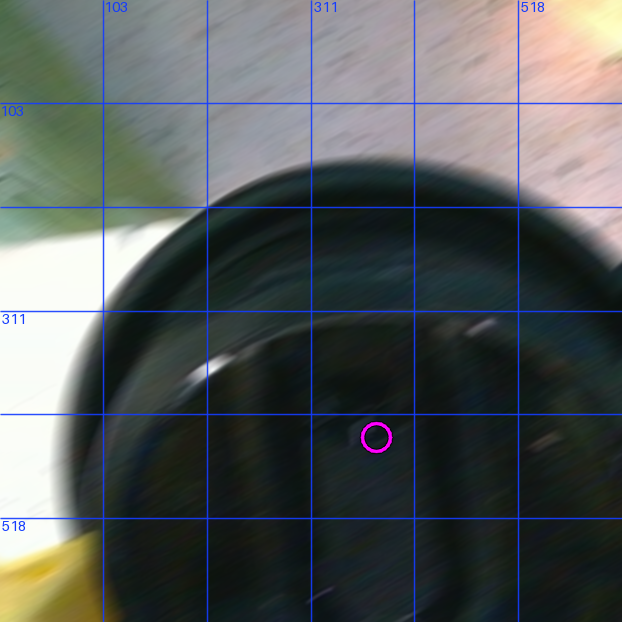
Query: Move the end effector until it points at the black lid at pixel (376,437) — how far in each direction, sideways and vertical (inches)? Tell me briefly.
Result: The move is 0.0 in to the left and 0.9 in up.
